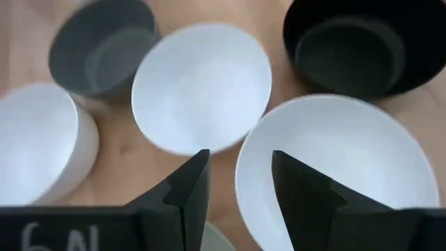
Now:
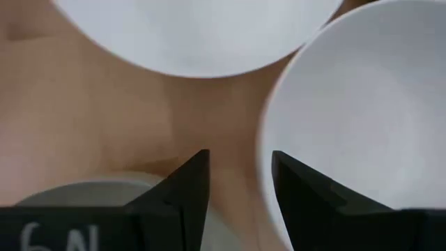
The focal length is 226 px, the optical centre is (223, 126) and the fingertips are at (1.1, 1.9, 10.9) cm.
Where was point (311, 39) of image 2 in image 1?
[256, 124]
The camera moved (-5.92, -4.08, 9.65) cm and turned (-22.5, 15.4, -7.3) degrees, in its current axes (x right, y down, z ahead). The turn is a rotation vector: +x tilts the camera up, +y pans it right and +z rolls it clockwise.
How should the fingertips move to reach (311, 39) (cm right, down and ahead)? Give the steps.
Match in image 1: (256, 124)
Lens distortion: small
With the camera's turn undone = (256, 124) rotated by (22.5, -15.4, 7.3) degrees = (201, 31)
Disparity in x = 201 - 311 = -110 px
Pixels from centre = 201 - 223 = -22 px
Depth = (focal length * move right - pixels from centre * move ahead) / disparity = (226 * (-5.92) - (-22) * 9.65) / (-110) = (-1337.92 - (-212.3)) / (-110) = -1125.62 / (-110) = 10.2 cm
Right of the camera = (x - centre x) * depth / focal length = (311 - 223) * 10.2 / 226 = 4.0 cm
Down from the camera = (y - centre y) * depth / focal length = (39 - 126) * 10.2 / 226 = -3.9 cm
From the fingertips = (right, down, depth) - fingertips = (4.0, -3.9, 10.2) - (1.1, 1.9, 10.9) = (2.9, -5.8, -0.7) cm
Would closing now pinch that exact spot? no
